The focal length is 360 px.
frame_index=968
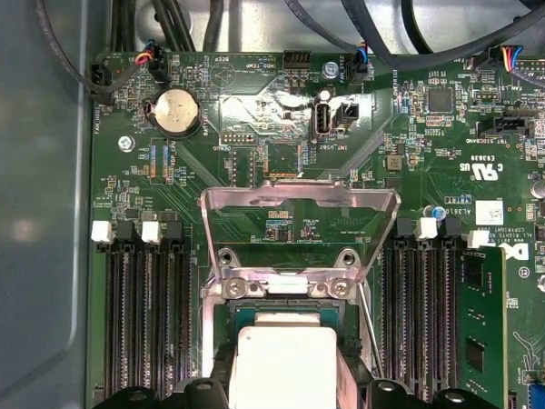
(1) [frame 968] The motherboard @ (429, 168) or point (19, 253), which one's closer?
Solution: point (19, 253)
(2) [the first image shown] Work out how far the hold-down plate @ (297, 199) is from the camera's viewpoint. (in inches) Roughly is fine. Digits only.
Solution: 7
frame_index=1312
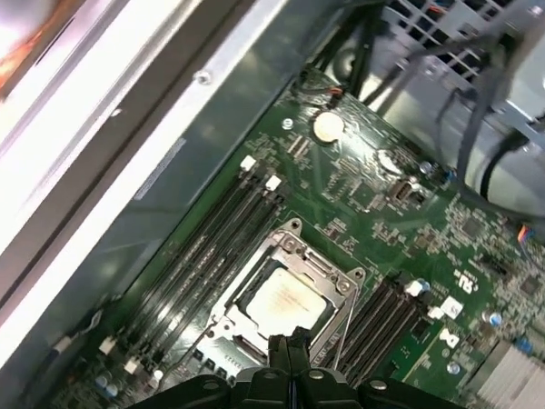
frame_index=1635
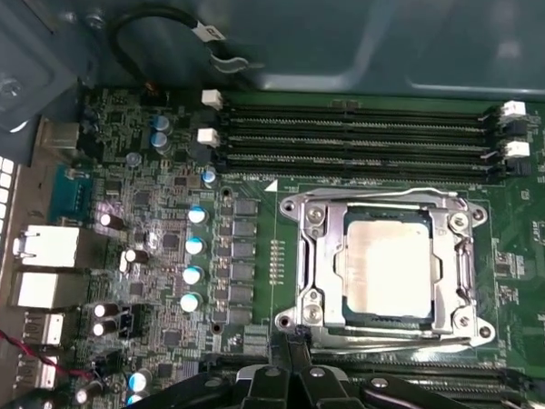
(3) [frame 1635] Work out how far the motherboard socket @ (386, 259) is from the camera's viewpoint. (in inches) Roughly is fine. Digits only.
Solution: 7
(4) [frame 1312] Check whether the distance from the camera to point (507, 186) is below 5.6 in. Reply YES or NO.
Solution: NO
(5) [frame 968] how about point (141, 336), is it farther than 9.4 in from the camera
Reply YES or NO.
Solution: NO
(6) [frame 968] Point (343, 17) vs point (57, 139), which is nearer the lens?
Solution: point (57, 139)
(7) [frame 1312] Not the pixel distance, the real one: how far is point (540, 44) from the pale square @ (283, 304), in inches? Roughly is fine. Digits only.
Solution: 8
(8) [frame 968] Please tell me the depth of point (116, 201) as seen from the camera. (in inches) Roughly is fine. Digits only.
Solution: 6
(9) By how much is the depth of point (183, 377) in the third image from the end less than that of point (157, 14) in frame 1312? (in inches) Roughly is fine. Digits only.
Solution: 4
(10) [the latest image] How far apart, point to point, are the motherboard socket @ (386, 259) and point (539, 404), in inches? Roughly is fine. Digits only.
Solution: 3
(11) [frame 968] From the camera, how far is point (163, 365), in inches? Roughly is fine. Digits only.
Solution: 6
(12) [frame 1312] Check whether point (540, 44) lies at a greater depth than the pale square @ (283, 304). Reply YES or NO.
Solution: NO
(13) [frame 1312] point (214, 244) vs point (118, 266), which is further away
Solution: point (214, 244)
